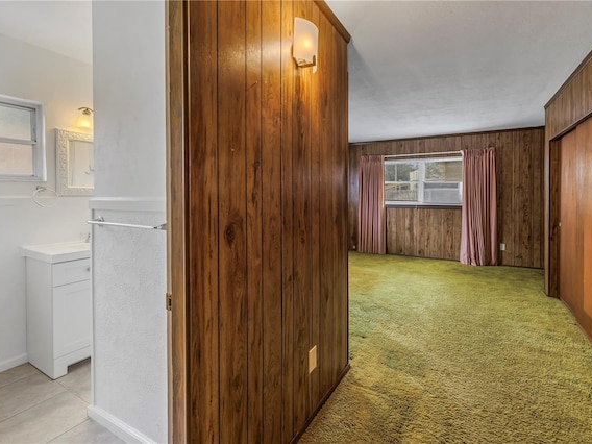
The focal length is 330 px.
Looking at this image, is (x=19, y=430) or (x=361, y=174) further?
(x=361, y=174)

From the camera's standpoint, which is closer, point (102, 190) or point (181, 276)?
point (181, 276)

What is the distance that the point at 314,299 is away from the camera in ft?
5.73

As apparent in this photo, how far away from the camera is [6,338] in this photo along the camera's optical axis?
2418mm

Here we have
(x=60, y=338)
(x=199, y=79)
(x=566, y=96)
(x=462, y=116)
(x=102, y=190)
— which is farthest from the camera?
(x=462, y=116)

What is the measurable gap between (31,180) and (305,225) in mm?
2283

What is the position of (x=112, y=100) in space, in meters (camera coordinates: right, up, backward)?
(-0.89, 0.59, -1.62)

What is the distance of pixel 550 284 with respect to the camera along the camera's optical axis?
370 cm

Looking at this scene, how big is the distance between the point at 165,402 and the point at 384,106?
368 centimetres

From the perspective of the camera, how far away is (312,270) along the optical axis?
1718 millimetres

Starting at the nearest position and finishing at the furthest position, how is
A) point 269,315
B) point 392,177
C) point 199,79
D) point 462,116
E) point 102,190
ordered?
1. point 199,79
2. point 269,315
3. point 102,190
4. point 462,116
5. point 392,177

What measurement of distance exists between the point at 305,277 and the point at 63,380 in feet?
6.18

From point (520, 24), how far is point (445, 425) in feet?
8.02

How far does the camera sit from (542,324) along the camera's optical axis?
2982mm

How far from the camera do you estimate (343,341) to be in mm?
2167

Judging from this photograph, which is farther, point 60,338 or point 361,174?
point 361,174

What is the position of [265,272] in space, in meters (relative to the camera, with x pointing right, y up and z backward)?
(-0.12, -0.21, -1.34)

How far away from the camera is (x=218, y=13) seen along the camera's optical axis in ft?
3.54

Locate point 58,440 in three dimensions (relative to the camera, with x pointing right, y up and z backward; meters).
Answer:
(-1.20, -1.11, -1.70)

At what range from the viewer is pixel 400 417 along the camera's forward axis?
1776 millimetres

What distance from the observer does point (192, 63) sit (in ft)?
3.25

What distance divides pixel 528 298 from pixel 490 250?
1.83 m

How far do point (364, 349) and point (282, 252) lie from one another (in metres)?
1.53
